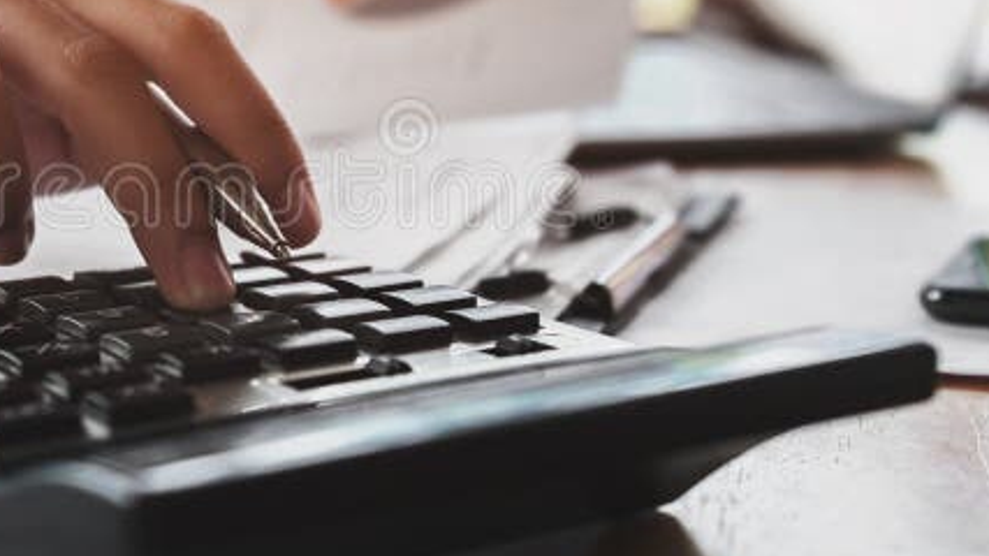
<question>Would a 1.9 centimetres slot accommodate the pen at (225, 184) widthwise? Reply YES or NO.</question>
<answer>YES</answer>
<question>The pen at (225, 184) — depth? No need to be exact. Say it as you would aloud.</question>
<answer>forty-four centimetres</answer>
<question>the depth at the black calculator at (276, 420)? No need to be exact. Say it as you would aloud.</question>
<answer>thirty-six centimetres</answer>
